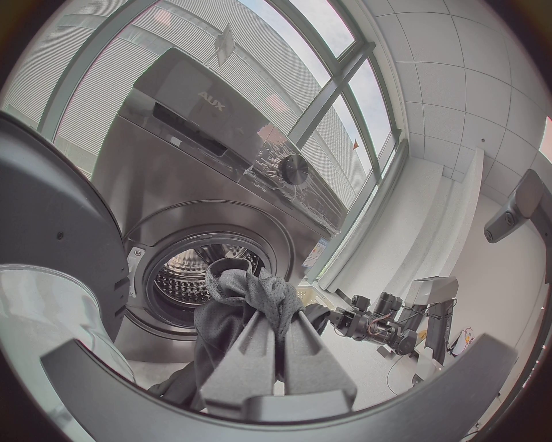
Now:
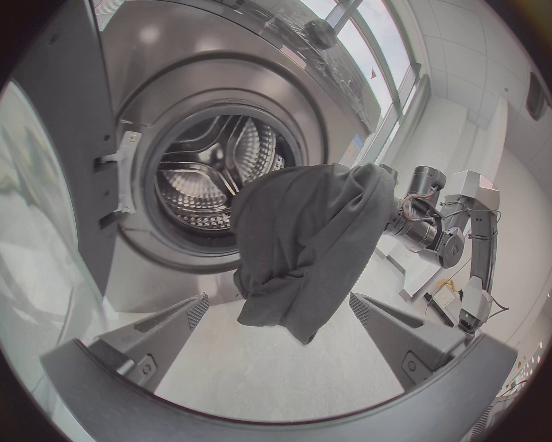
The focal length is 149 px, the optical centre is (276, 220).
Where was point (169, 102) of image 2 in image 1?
[166, 232]
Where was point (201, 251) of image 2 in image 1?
[183, 324]
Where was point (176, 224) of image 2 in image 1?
[164, 300]
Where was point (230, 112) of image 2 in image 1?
[213, 243]
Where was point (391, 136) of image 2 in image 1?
[369, 200]
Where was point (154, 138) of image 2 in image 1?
[154, 255]
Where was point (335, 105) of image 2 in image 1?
[301, 223]
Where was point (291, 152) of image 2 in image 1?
[261, 261]
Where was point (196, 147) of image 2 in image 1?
hidden
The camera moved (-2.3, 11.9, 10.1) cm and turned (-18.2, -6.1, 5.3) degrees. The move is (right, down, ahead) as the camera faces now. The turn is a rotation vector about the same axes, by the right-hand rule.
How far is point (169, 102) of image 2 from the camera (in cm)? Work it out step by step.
Match in image 1: (166, 232)
Lens distortion: too large to triangulate
Depth by eye ≈ 13.6 cm
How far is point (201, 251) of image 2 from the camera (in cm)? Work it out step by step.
Match in image 1: (183, 324)
Lens distortion: too large to triangulate
Depth by eye ≈ 31.9 cm
